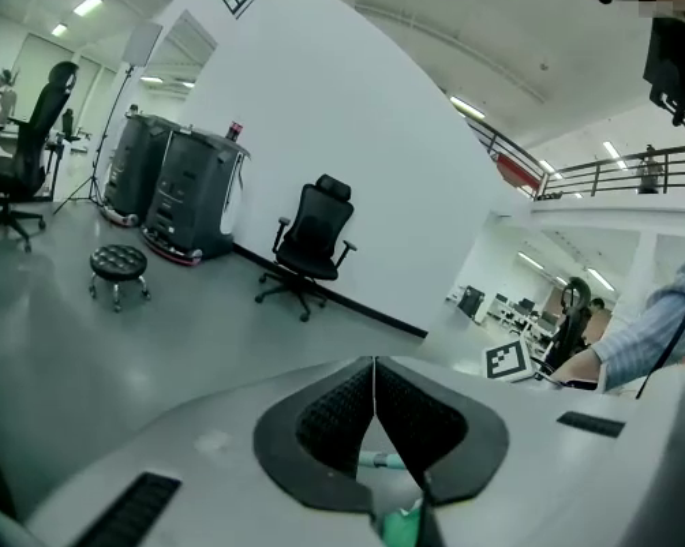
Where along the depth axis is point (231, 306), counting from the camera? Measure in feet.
Somewhere near 4.9 ft.
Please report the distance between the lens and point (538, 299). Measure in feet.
Close to 18.7 ft.
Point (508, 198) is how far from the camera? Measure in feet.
Somewhere near 10.8 ft.
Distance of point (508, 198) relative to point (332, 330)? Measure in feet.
Close to 14.3 ft.
